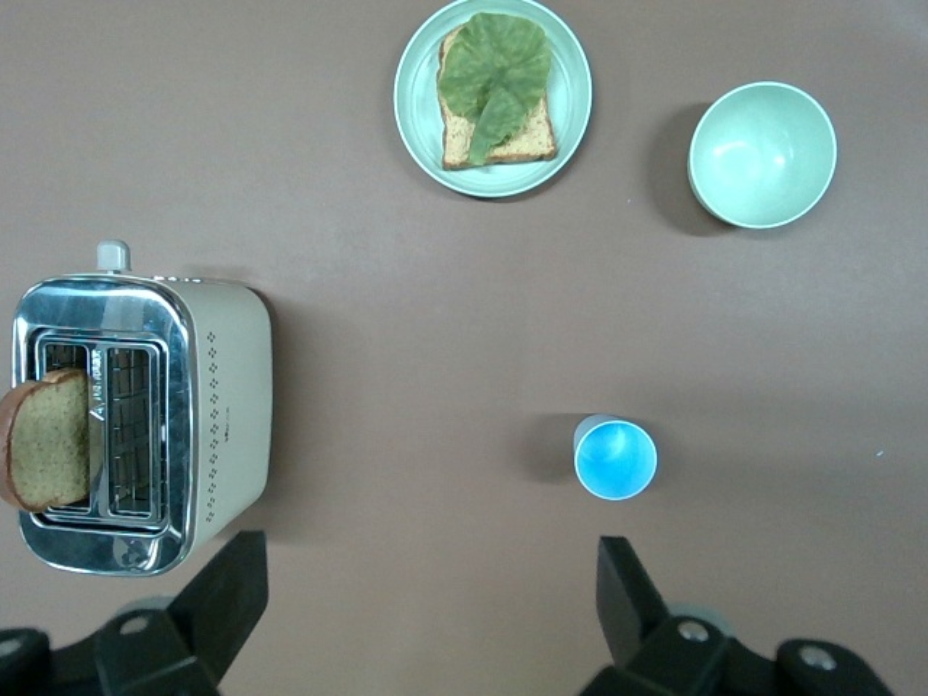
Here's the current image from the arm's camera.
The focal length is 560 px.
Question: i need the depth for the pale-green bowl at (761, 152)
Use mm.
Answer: About 565 mm from the camera.

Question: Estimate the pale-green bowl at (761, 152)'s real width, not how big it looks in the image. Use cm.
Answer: roughly 13.8 cm

